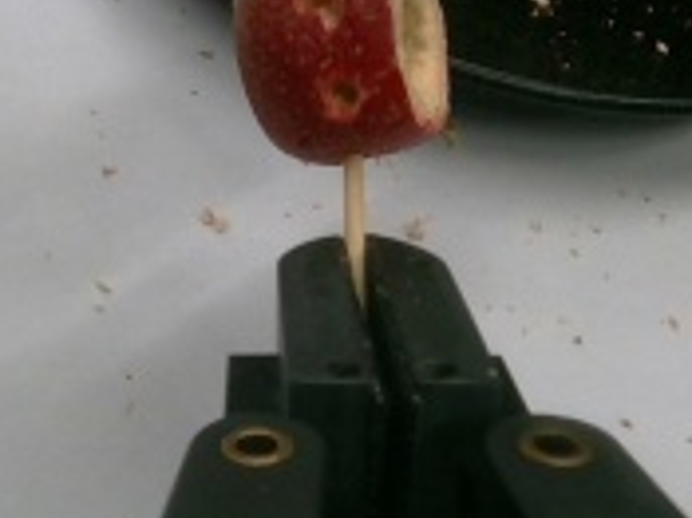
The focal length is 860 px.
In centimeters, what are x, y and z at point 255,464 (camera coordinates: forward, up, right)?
(6.8, -1.6, -0.7)

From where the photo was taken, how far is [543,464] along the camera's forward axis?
0.224 ft

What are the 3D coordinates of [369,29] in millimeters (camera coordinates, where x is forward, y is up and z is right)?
(82, 22, 2)

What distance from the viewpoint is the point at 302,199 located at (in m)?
0.165

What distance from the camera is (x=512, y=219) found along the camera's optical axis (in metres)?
0.175

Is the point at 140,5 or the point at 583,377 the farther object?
the point at 140,5

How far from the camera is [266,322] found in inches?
5.76

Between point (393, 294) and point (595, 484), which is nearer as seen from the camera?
point (595, 484)

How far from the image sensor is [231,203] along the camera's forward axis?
16.0 centimetres

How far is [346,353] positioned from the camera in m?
0.081

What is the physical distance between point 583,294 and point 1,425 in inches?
4.22

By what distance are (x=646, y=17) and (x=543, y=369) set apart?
0.329ft

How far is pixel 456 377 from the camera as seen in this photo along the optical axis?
0.250 ft

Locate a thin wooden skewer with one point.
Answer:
(349, 207)

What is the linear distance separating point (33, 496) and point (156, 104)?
0.272 feet

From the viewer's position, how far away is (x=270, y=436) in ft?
0.237
